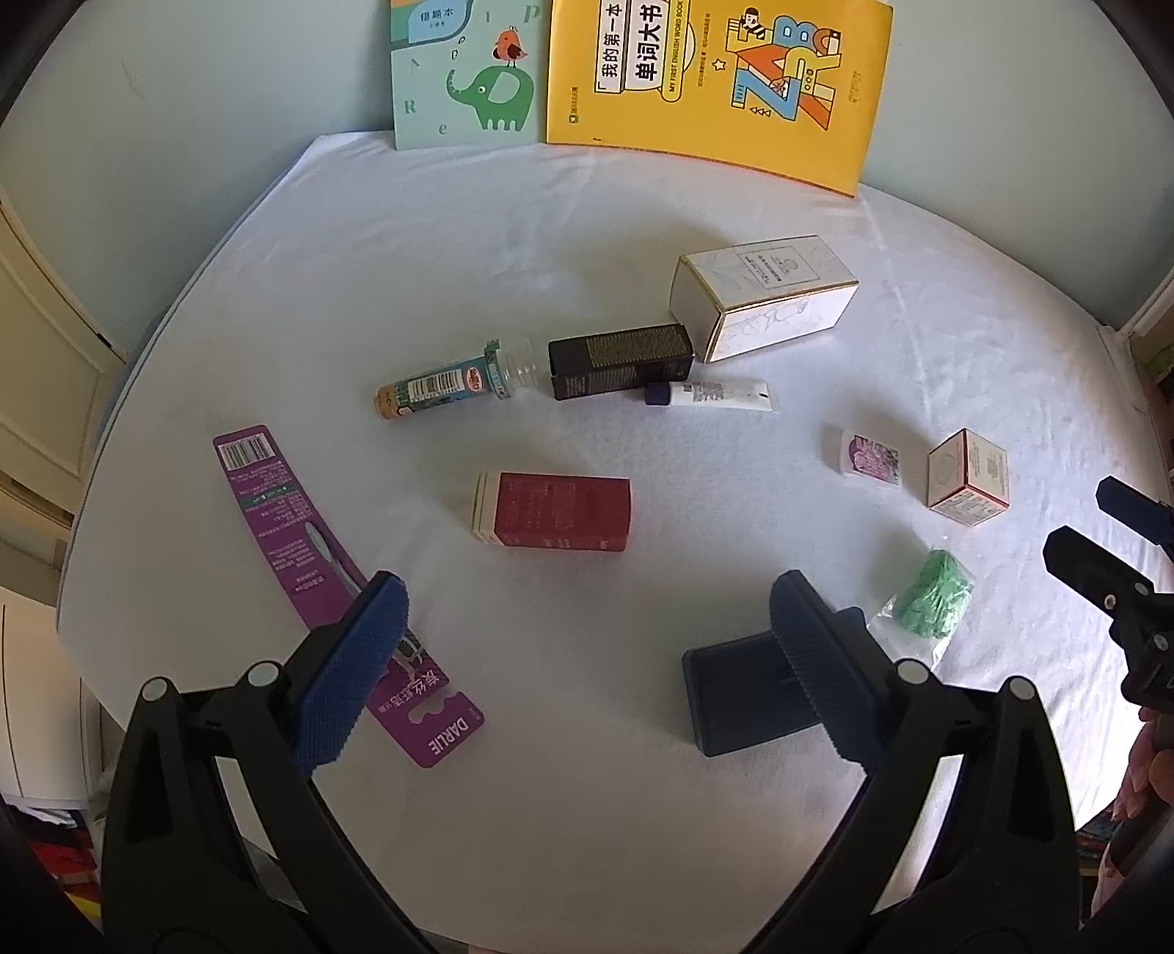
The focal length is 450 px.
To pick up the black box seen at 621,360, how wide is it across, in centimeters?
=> 3.2 cm
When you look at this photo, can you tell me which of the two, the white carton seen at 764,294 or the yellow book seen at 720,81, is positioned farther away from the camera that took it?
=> the yellow book
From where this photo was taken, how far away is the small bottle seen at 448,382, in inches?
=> 9.1 in
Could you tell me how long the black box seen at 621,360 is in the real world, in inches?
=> 3.1 in
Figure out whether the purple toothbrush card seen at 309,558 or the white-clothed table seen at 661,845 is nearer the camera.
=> the white-clothed table
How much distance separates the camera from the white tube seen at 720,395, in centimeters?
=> 24.1 cm
